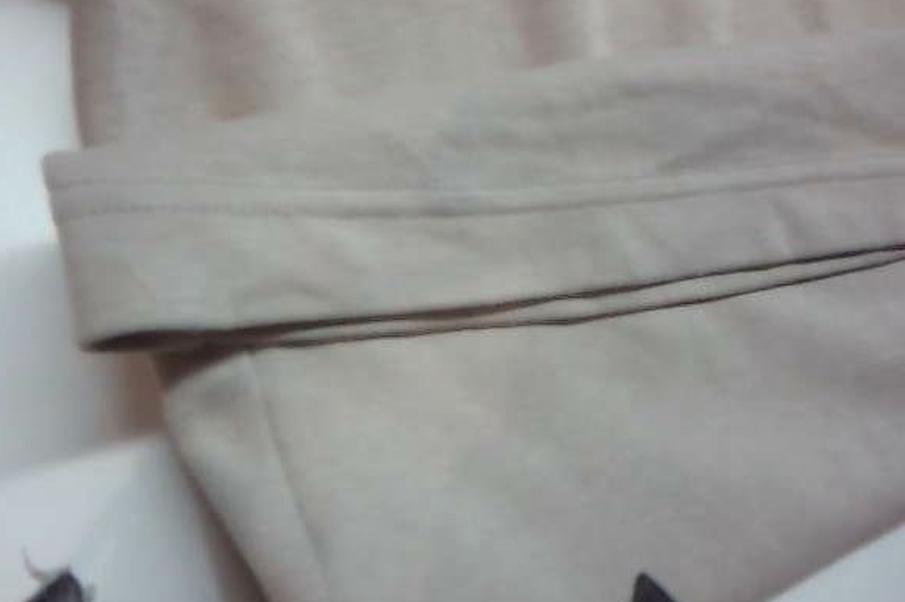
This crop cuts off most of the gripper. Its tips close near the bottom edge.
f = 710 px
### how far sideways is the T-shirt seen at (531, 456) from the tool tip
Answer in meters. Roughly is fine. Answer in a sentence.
In the left-right direction, the T-shirt seen at (531, 456) is displaced from the claw by 0.03 meters to the right.

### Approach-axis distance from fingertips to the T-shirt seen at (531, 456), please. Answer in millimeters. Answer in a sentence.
The forward distance from the fingertips along the gripper's pointing direction to the T-shirt seen at (531, 456) is 51 millimeters.

